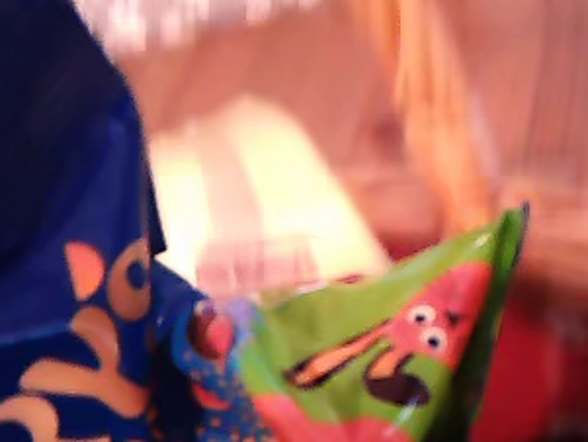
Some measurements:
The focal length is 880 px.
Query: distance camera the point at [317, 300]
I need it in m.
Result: 0.135 m
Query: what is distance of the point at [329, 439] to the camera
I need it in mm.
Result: 107 mm
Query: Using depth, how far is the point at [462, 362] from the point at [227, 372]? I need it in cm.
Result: 3.3 cm
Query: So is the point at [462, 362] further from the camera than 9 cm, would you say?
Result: yes
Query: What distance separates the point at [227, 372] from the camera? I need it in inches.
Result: 4.8 in
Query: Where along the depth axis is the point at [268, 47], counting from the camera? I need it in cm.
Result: 56.2 cm
